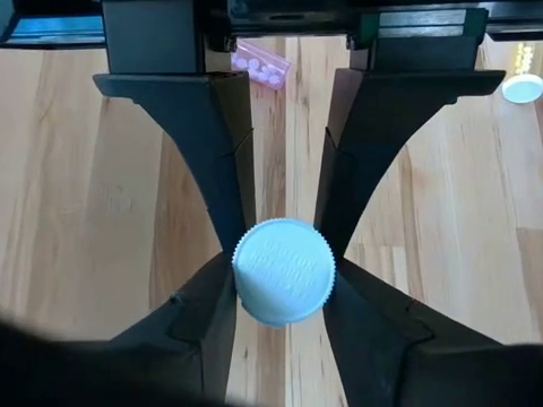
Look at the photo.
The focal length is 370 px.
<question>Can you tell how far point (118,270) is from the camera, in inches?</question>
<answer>approximately 8.9 in</answer>
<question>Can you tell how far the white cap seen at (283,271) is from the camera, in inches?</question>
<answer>approximately 3.5 in</answer>
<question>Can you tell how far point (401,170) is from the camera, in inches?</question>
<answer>approximately 11.3 in</answer>
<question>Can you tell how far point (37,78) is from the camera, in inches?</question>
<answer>approximately 9.7 in</answer>
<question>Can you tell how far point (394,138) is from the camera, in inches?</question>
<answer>approximately 3.8 in</answer>
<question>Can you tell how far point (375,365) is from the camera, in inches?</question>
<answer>approximately 2.8 in</answer>
